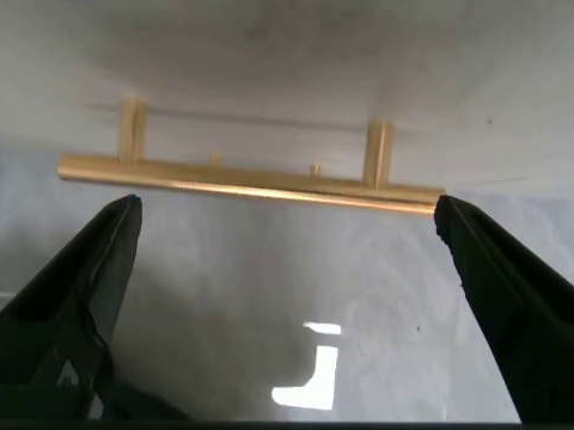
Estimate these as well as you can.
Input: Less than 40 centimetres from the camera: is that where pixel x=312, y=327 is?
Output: no
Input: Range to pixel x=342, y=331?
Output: Maybe 59.2 centimetres.
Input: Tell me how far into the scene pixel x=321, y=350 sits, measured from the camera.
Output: Estimated at 59.1 centimetres.
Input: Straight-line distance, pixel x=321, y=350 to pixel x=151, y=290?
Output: ~26.8 centimetres
